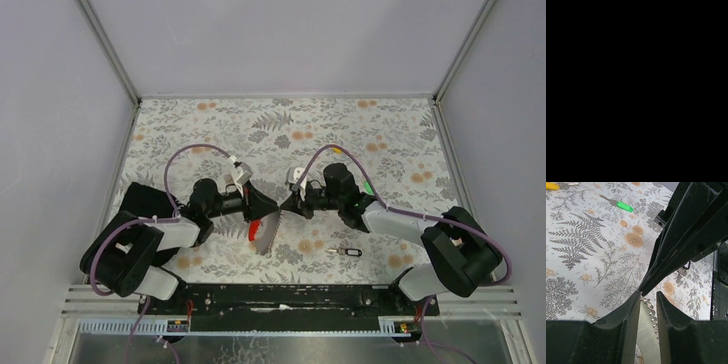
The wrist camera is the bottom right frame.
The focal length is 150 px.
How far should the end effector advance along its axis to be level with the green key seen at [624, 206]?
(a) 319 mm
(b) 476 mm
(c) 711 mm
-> (a)
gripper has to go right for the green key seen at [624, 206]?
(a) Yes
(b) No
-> (b)
